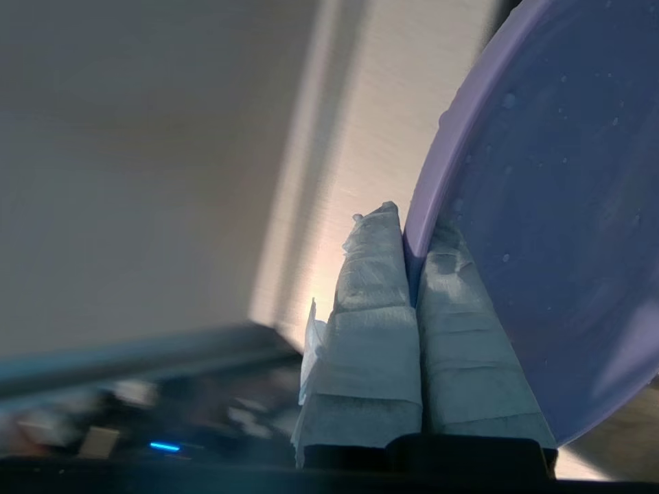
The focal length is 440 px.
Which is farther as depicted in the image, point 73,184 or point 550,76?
point 73,184

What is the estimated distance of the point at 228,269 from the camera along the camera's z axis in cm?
55.0

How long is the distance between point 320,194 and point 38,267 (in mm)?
276

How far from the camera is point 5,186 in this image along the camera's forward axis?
37.7 cm

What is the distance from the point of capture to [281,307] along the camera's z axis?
0.549m

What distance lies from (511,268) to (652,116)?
3.15 inches

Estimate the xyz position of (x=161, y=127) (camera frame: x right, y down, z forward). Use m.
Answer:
(-0.159, -0.114, 0.432)

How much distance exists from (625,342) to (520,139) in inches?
4.94

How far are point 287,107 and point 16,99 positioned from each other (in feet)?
0.815

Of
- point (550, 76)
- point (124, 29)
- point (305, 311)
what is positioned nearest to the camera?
point (550, 76)

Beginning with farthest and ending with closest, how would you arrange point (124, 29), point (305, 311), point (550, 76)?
point (305, 311)
point (124, 29)
point (550, 76)

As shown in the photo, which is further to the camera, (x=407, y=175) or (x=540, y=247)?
(x=407, y=175)

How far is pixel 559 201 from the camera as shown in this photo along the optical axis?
0.161m

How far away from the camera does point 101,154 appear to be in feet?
1.348

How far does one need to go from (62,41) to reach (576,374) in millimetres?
424

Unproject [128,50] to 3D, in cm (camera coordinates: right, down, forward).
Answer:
(-17.2, -16.8, 38.9)

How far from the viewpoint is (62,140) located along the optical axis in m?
0.388

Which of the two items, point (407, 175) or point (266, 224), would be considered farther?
point (266, 224)

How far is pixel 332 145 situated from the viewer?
480 millimetres

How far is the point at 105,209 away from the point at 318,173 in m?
0.215

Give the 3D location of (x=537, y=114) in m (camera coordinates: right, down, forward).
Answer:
(0.068, -0.043, 0.138)

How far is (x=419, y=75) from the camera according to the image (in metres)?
0.396

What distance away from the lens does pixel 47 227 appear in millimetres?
408
